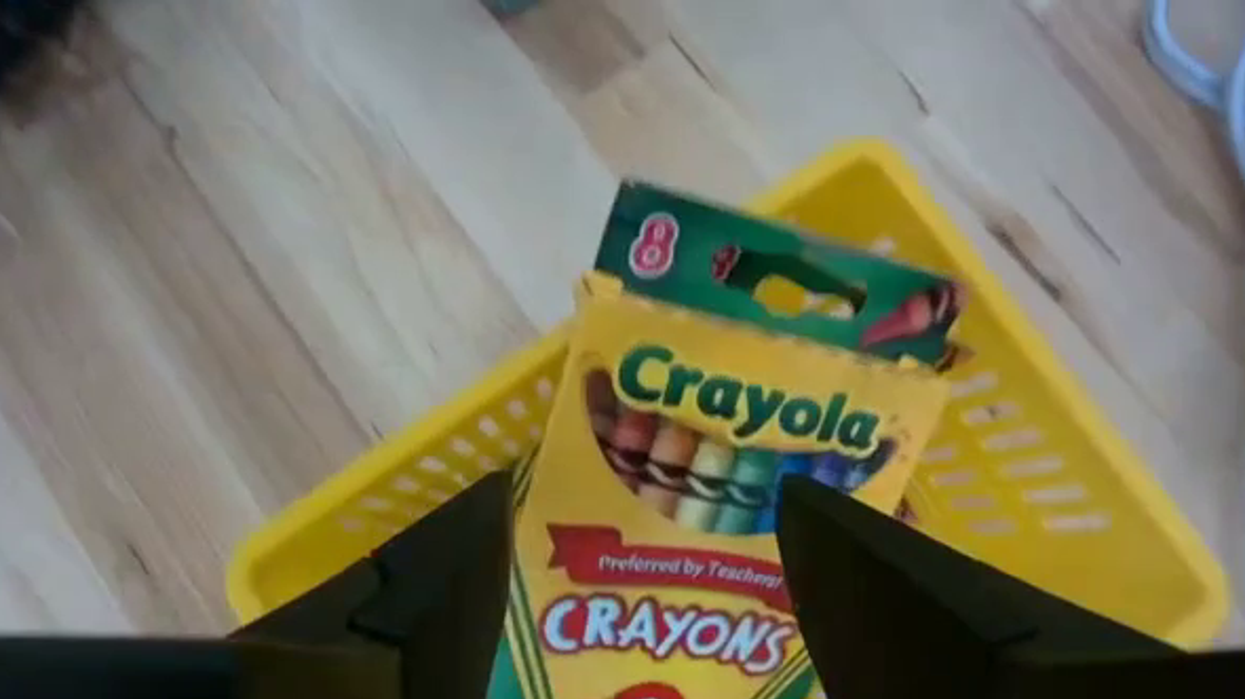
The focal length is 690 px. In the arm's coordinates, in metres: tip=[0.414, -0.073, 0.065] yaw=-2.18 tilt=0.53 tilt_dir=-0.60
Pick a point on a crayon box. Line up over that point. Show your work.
Crayon box: pixel (722, 393)
Where the gripper would land: (643, 500)
Gap right in the picture ≈ 0.014 m
Gap up in the picture ≈ 0.018 m
Picture right, in the arm's axes = (cos(yaw), sin(yaw)) = (cos(-2.18), sin(-2.18)) = (-0.572, -0.820)
Picture up, in the arm's axes = (-sin(yaw), cos(yaw)) = (0.820, -0.572)
Move = gap right * picture right + gap up * picture up = 0.014 * (-0.572, -0.820) + 0.018 * (0.820, -0.572) = (0.007, -0.022) m
Goal = tip + move = (0.414, -0.073) + (0.007, -0.022) = (0.421, -0.095) m
Length of the move = sqrt(0.007^2 + (-0.022)^2) = 0.023 m
Lined up before the move (within 0.02 m)? 0.023 >= 0.02, so no
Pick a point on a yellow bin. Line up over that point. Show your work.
Yellow bin: pixel (1037, 495)
Where the gripper would land: (643, 500)
Gap right in the picture ≈ 0.089 m
Gap up in the picture ≈ 0.001 m
Picture right, in the arm's axes = (cos(yaw), sin(yaw)) = (cos(-2.18), sin(-2.18)) = (-0.572, -0.820)
Picture up, in the arm's axes = (-sin(yaw), cos(yaw)) = (0.820, -0.572)
Move = gap right * picture right + gap up * picture up = 0.089 * (-0.572, -0.820) + 0.001 * (0.820, -0.572) = (-0.050, -0.074) m
Goal = tip + move = (0.414, -0.073) + (-0.050, -0.074) = (0.364, -0.147) m
Length of the move = sqrt((-0.050)^2 + (-0.074)^2) = 0.089 m
Lined up before the move (within 0.02 m)? 0.089 >= 0.02, so no
